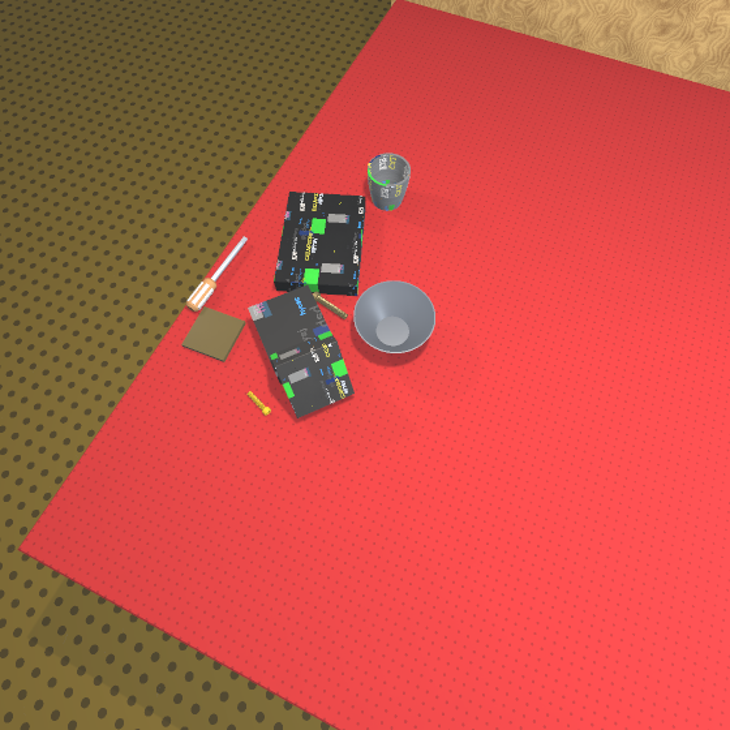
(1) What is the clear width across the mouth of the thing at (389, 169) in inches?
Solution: 2
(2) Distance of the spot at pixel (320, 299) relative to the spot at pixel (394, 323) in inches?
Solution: 4
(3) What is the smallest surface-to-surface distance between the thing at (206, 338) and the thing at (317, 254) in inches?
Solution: 2
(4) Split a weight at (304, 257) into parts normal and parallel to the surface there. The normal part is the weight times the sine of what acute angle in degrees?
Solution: 90
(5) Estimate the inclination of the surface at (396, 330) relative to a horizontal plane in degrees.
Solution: 0
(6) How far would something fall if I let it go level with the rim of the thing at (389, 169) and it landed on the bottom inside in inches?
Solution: 2
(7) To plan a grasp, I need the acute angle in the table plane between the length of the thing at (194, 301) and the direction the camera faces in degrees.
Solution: 28
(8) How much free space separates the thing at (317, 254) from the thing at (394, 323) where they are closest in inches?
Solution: 1
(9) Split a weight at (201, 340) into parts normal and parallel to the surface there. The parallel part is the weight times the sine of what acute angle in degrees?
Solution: 0
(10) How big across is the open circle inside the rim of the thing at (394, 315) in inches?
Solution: 4
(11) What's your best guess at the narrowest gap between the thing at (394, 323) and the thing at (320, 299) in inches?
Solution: 1
